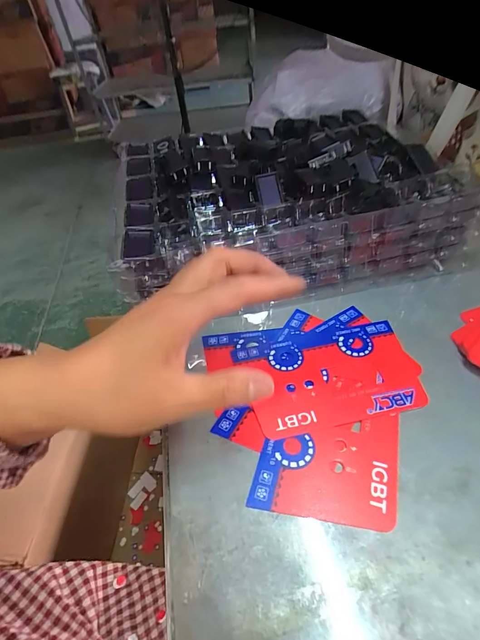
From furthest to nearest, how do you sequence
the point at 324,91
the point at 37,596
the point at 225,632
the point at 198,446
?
the point at 324,91, the point at 37,596, the point at 198,446, the point at 225,632

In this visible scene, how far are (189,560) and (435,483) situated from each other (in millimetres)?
157

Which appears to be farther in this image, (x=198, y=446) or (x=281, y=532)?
(x=198, y=446)

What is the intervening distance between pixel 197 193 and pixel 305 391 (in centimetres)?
23.9

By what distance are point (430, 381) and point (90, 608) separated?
330 millimetres

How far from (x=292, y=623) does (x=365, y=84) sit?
601mm

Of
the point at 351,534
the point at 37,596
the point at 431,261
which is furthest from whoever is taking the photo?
the point at 431,261

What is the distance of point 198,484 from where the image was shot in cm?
22.6

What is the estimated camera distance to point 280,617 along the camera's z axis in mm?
178

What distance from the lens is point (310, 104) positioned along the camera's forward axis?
0.497 metres

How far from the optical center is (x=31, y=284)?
6.532 ft

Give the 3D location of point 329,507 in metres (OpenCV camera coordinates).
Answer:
(0.055, 0.115, 0.211)

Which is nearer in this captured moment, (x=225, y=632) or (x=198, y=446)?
(x=225, y=632)

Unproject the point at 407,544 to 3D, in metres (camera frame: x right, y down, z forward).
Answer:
(0.095, 0.127, 0.195)

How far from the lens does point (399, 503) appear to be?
0.210 meters

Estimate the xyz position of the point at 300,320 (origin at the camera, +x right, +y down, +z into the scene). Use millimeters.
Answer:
(56, 0, 322)

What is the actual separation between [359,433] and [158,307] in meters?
0.163

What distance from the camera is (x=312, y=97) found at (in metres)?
0.493

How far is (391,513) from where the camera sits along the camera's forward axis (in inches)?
8.12

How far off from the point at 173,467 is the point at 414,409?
177mm

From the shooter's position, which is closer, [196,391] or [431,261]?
[196,391]

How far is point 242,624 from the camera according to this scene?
0.580 feet

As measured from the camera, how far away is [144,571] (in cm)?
31.8
